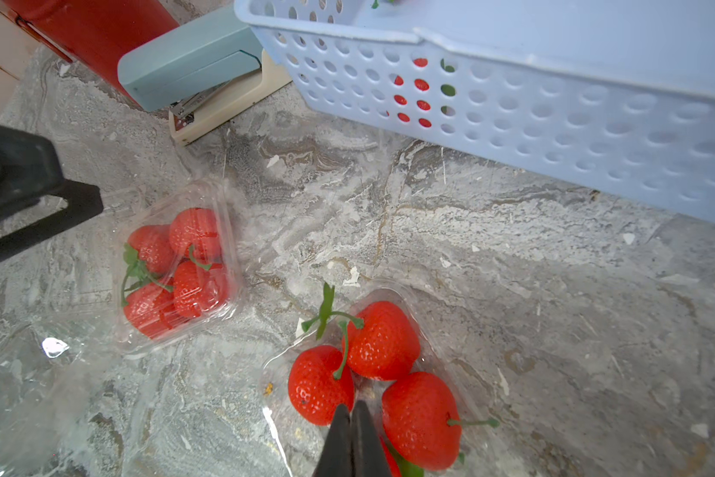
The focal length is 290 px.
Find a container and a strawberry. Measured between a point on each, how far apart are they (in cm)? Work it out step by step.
Container: pixel (629, 101), depth ≈ 11.0 cm
Strawberry: pixel (385, 348), depth ≈ 15.1 cm
Difference across the image ≈ 13.4 cm
Depth difference = 15.1 − 11.0 = 4.1 cm
Straight-line distance = √(difference across the image² + depth difference²) = √(13.4² + 4.1²) = 14.0 cm
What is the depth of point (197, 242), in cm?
20.2
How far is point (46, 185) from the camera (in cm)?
8.9
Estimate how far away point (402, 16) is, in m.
0.238
